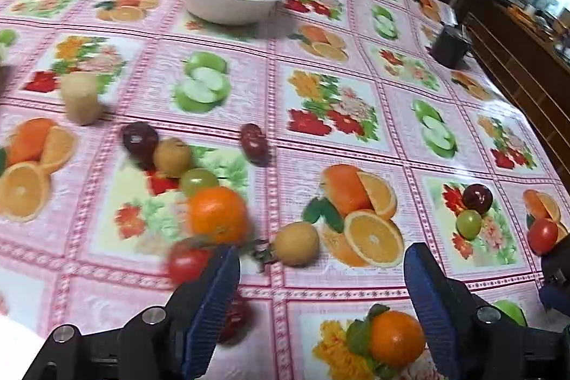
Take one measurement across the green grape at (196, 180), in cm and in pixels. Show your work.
True size ≈ 2.3 cm
Endpoints: (179, 188), (214, 173)
Size in pixels = √((214 − 179)² + (188 − 173)²) = 38 px
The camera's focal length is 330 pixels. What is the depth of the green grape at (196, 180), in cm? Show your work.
Depth = focal length × true size / size in pixels = 330 × 2.3 / 38 = 20.0 cm
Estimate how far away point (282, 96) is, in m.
0.30
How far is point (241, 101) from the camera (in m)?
0.27
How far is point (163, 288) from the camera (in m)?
0.16
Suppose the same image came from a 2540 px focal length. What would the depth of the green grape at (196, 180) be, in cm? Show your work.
Depth = focal length × true size / size in pixels = 2540 × 2.3 / 38 = 153.7 cm
